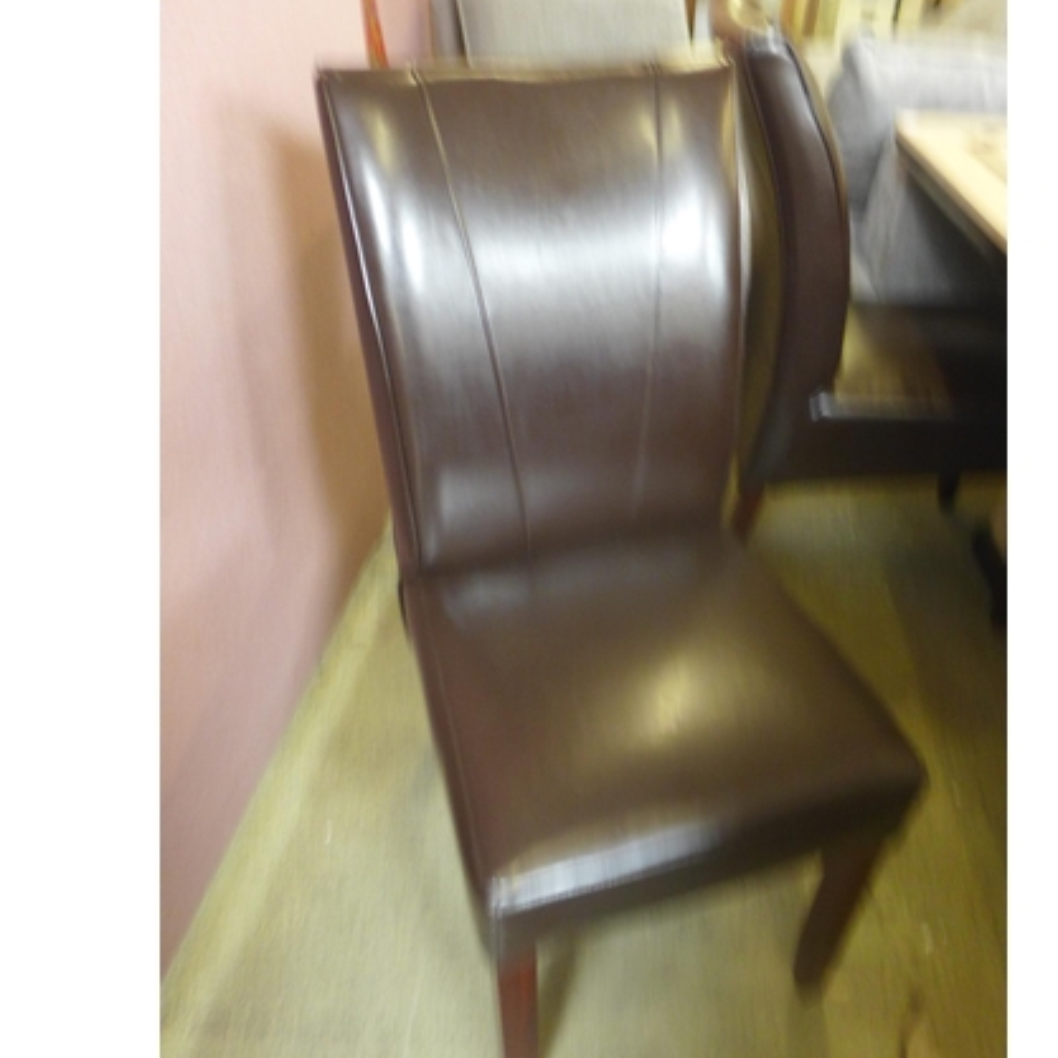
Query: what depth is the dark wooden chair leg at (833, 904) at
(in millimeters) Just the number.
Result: 1173
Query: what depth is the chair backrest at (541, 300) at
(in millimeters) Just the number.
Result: 1088
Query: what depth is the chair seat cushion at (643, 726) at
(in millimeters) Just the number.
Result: 1025
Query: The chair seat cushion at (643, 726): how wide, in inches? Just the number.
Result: 18
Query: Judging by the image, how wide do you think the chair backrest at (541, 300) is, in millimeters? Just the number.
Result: 473
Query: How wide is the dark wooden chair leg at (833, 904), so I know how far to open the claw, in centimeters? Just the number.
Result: 5
